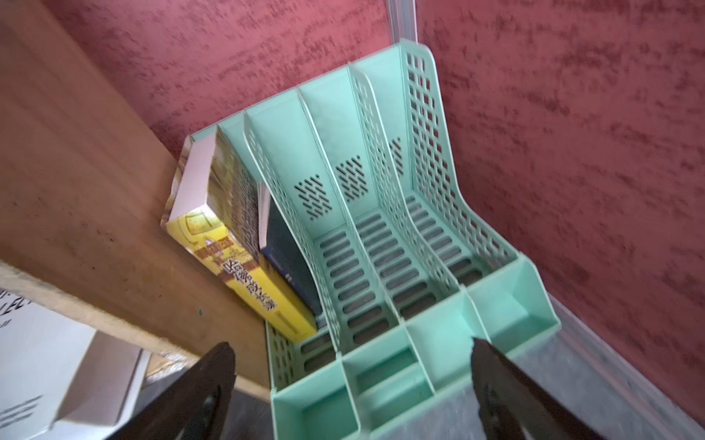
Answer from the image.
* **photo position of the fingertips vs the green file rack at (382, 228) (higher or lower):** lower
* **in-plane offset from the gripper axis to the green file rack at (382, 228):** 6 cm right; 15 cm down
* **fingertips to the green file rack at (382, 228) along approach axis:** 36 cm
